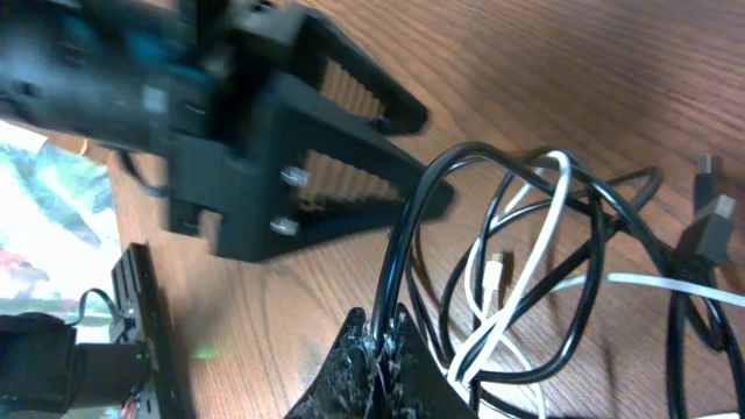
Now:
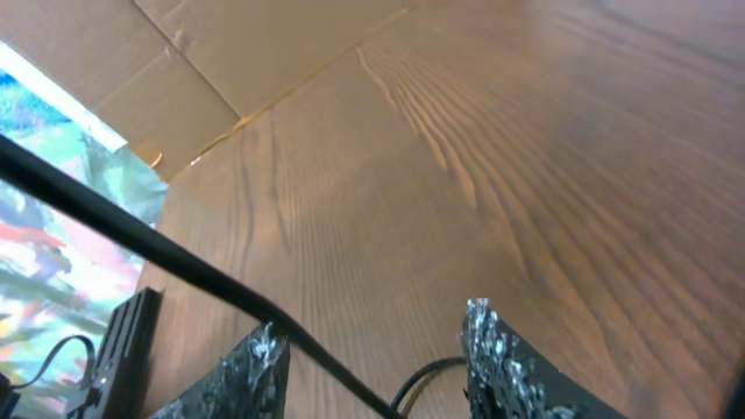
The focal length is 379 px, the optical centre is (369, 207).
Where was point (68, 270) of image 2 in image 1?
[47, 278]
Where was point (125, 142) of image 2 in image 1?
[45, 138]
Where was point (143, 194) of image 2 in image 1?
[86, 183]
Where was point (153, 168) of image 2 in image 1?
[83, 155]
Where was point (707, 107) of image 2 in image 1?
out of view
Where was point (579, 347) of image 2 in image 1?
[439, 129]
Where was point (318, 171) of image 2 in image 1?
hidden
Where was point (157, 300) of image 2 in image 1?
[145, 249]
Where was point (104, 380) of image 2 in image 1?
[131, 310]
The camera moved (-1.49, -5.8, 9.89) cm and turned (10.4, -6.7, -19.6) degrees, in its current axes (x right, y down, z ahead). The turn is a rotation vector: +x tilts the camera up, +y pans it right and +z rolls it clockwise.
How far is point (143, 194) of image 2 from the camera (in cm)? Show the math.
Match in image 1: (86, 183)
Lens distortion: small
With the camera's turn undone = (86, 183) rotated by (-10.4, 6.7, 19.6) degrees = (163, 171)
Disparity in y = 171 - 194 = -23 px
Pixels from centre = 171 - 207 = -36 px
Depth = (focal length * move down - pixels from centre * move ahead) / disparity = (379 * (-5.8) - (-36) * 9.89) / (-23) = (-2198.2 - (-356.04)) / (-23) = -1842.16 / (-23) = 80.1 cm
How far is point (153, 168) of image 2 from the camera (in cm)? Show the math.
Match in image 1: (83, 155)
Lens distortion: small
With the camera's turn undone = (83, 155) rotated by (-10.4, 6.7, 19.6) degrees = (172, 147)
Disparity in y = 147 - 168 = -21 px
Pixels from centre = 147 - 207 = -60 px
Depth = (focal length * move down - pixels from centre * move ahead) / disparity = (379 * (-5.8) - (-60) * 9.89) / (-21) = (-2198.2 - (-593.4)) / (-21) = -1604.8 / (-21) = 76.4 cm
